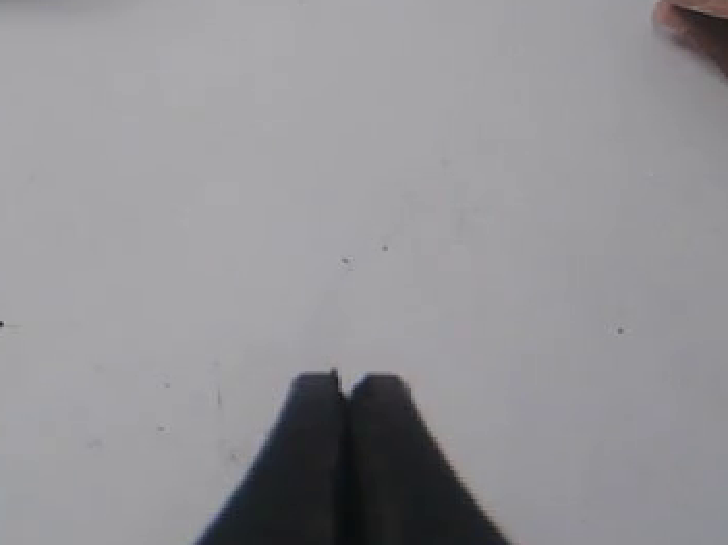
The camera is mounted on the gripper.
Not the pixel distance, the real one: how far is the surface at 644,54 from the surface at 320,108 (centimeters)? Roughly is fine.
17
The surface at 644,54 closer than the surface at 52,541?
nope
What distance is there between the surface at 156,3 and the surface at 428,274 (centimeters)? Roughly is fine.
17
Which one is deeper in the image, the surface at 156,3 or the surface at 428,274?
surface at 156,3
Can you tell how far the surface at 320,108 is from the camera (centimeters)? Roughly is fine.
39
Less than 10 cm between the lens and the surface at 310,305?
nope
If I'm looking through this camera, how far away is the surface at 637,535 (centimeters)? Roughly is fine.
29
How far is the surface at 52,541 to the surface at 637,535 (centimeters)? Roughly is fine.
15
